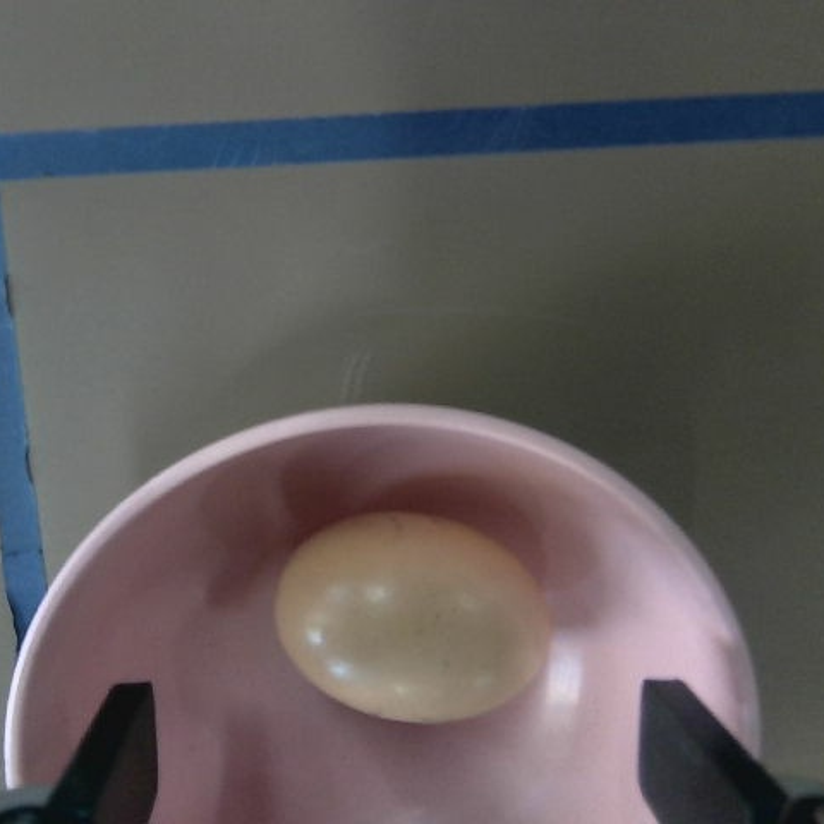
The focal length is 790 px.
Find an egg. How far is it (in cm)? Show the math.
Position in the image: (407, 613)
Edges: (278, 595), (548, 640)
Span in the image = sqrt((548 - 278)^2 + (640 - 595)^2) = 274 px
Actual span: about 5.7 cm
Depth = focal length * actual span / span in the image = 790 * 5.7 / 274 = 16.4 cm
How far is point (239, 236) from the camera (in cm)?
17.6
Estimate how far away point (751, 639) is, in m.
0.196
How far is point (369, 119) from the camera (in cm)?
17.2
